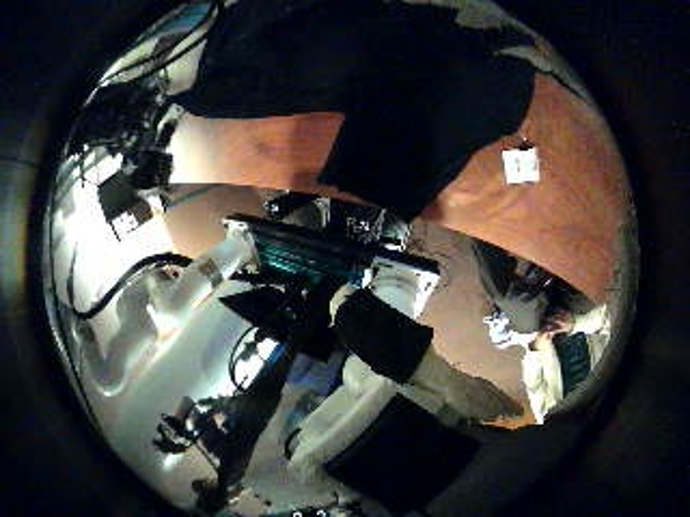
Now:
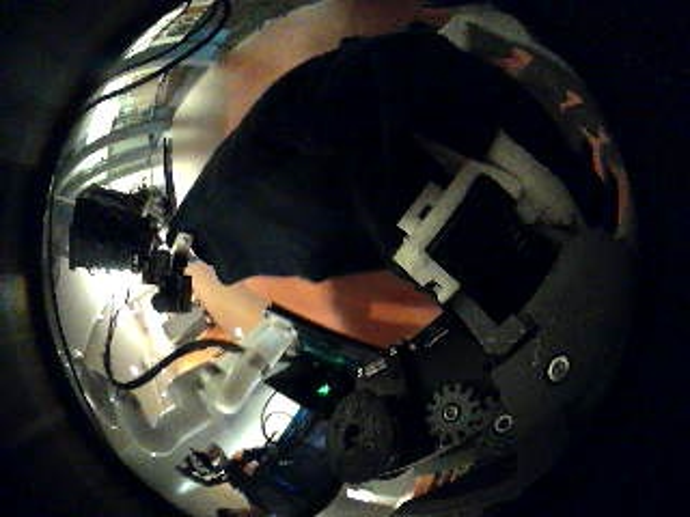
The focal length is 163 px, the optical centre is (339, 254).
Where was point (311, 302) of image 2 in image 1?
[250, 159]
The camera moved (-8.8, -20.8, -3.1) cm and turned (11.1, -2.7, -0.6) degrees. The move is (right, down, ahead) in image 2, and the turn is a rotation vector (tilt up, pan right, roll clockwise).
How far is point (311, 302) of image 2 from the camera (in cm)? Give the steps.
In image 1: (250, 159)
Lens distortion: too large to triangulate
Depth by eye ≈ 30.0 cm
